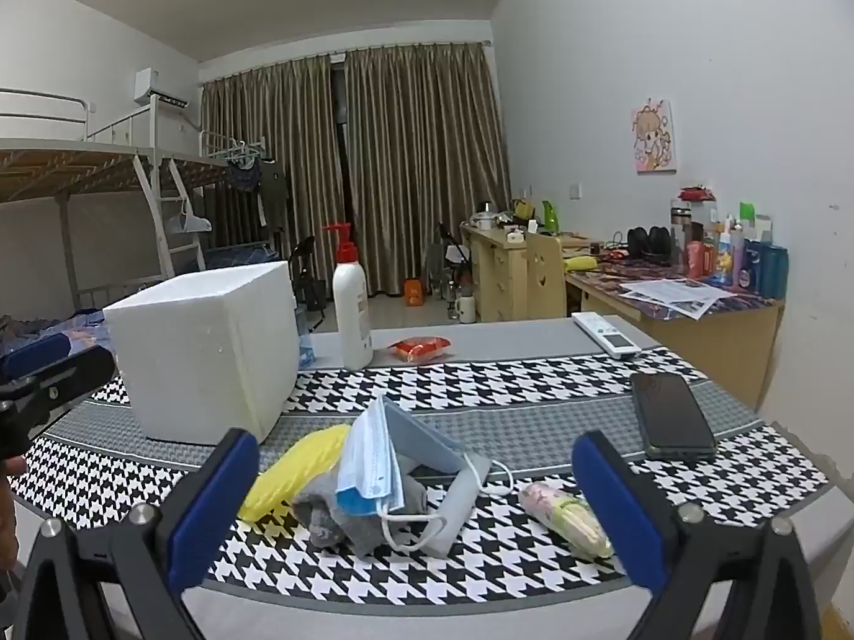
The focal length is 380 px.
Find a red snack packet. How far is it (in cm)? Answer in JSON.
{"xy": [412, 350], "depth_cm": 54.5}
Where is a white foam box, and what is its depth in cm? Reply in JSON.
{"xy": [208, 344], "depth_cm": 32.4}
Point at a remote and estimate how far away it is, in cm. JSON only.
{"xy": [605, 335], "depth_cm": 53.5}
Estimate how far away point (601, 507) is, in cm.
8.3
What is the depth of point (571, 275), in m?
1.078
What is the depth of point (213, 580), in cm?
19.7
